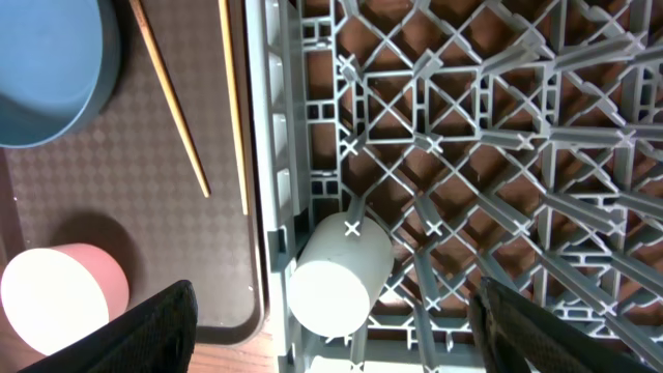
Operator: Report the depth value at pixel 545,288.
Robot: 28.9 cm
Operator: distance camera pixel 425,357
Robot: 26.7 cm
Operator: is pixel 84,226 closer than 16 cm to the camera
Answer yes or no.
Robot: no
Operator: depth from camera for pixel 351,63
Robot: 27.0 cm
